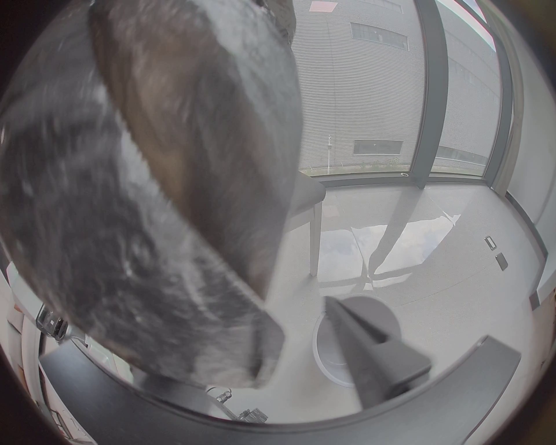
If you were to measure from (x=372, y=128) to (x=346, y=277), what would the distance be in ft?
3.330

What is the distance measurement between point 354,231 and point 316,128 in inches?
28.11

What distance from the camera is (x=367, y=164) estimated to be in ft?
3.418

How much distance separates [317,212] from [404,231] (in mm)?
704

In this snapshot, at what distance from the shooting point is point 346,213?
35.00 inches

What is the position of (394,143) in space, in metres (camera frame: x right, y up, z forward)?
(0.906, 0.609, 0.894)

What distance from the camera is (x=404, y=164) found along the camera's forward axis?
98.8 cm

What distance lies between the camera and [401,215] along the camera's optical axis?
31.08 inches

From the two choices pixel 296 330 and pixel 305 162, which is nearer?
pixel 296 330

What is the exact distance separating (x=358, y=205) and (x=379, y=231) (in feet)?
0.785

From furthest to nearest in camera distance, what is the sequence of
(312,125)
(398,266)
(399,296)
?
(312,125) > (398,266) > (399,296)

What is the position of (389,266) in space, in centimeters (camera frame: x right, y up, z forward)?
(53.2, -20.5, 59.1)

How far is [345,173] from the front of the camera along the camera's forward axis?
110.5 centimetres

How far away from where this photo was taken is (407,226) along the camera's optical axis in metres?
0.723

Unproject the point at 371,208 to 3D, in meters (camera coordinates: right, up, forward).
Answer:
(0.612, 0.092, 0.881)

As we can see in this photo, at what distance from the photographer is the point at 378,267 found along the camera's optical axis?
60.3cm

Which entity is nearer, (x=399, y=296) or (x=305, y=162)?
(x=399, y=296)

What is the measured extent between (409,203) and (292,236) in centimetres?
88.1

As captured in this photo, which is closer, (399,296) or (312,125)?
(399,296)

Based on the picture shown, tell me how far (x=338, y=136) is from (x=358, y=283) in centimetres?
93.7

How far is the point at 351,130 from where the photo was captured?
88.2 cm

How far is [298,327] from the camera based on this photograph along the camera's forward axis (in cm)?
49.4

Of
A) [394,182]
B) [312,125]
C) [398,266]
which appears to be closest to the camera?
[398,266]
